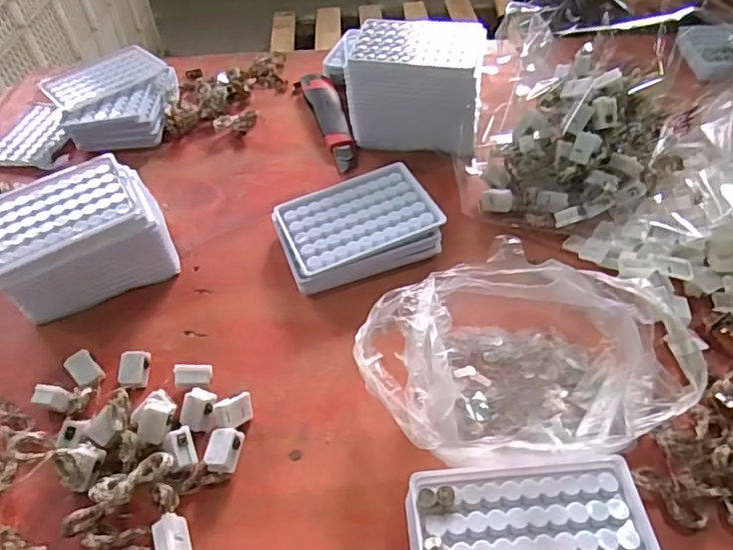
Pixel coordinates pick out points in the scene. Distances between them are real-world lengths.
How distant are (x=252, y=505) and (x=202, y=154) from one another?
40.1 centimetres

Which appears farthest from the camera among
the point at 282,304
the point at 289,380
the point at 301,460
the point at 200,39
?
the point at 200,39

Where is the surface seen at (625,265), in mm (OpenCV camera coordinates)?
(211, -8, 468)

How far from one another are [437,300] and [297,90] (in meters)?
0.39

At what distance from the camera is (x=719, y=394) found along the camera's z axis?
0.39 m

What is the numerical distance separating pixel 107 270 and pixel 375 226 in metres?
0.23

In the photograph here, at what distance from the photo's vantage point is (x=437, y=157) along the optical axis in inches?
23.55

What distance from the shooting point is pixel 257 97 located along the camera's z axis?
70.4 cm

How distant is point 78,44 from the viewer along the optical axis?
1293mm

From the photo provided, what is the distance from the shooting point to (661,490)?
36.1 cm

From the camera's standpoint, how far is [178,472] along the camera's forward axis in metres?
0.38

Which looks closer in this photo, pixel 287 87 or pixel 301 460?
pixel 301 460

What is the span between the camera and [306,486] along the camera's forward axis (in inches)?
15.00

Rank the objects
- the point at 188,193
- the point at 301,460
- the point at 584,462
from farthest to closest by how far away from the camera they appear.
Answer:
1. the point at 188,193
2. the point at 301,460
3. the point at 584,462

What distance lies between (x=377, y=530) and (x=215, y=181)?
0.40 m

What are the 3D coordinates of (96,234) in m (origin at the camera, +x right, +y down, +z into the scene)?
(-0.215, -0.032, 0.459)

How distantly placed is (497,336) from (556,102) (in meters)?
0.24

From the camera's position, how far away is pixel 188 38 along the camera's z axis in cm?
209.4

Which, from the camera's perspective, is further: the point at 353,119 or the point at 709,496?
the point at 353,119

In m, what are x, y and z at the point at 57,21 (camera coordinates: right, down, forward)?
(-0.648, -0.531, 1.208)

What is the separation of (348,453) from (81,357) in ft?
0.71

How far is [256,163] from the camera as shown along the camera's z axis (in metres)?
0.62

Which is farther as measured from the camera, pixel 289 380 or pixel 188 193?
pixel 188 193
